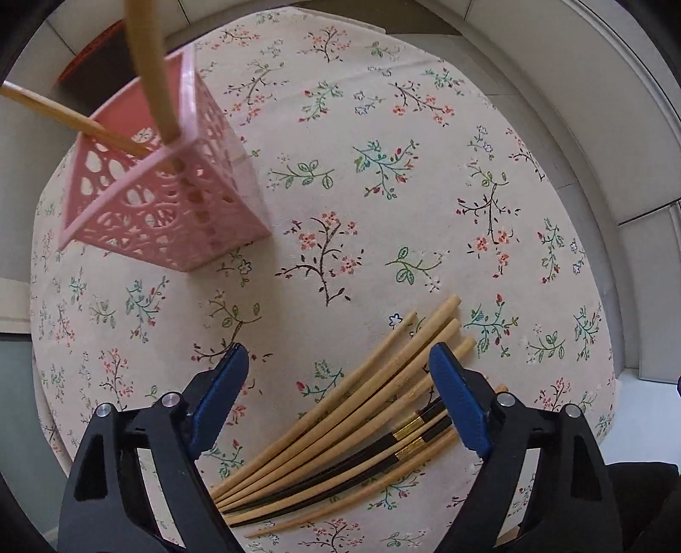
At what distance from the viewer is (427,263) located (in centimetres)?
15.6

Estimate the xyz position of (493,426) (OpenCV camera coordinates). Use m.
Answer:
(0.047, 0.046, 0.061)

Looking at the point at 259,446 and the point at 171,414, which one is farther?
the point at 259,446

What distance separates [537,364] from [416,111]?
214mm

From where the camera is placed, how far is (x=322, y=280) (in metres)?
0.15

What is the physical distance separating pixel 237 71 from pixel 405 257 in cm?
22.8

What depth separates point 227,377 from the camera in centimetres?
8.6

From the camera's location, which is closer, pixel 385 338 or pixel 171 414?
pixel 171 414

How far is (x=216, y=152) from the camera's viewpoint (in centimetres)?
8.5

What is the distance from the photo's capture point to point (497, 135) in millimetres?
169

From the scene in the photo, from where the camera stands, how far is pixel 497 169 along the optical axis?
16.5 cm

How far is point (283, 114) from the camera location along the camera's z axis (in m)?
0.17

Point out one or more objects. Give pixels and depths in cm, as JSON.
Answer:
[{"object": "chopsticks", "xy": [359, 434], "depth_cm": 13.9}, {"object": "table", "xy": [426, 192], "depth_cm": 16.2}, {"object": "pink lattice holder", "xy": [162, 187], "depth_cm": 7.2}]

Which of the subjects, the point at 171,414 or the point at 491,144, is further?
the point at 491,144

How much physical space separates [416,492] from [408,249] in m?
0.17

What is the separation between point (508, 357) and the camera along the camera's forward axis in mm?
147

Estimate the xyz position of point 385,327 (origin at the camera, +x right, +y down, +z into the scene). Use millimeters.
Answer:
(26, 29, 151)

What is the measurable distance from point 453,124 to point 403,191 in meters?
0.08
